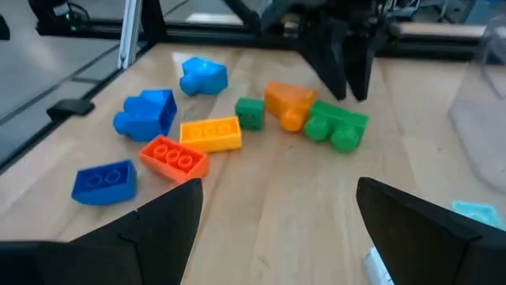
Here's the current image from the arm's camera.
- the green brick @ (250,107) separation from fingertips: 19.2 cm
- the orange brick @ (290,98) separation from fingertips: 20.7 cm
